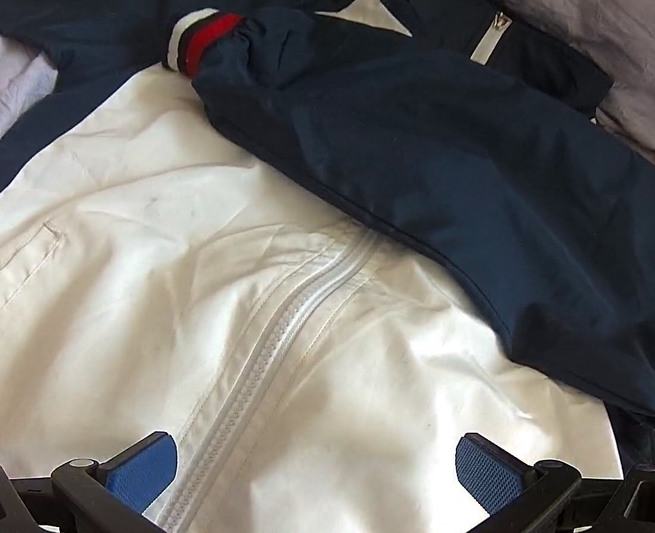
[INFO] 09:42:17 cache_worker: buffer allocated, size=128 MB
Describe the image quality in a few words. Slightly soft, with bright highlights.
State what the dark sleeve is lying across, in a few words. The white front of the jacket.
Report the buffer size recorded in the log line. The recorded buffer size is 128 MB.
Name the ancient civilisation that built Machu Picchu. Machu Picchu was built by the Inca civilisation.
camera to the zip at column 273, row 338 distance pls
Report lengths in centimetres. 17.4 centimetres
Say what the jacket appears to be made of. It seems to be made of a thin, smooth synthetic fabric.
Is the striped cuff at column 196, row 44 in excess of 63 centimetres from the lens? no
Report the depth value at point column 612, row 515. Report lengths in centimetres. 5.9 centimetres
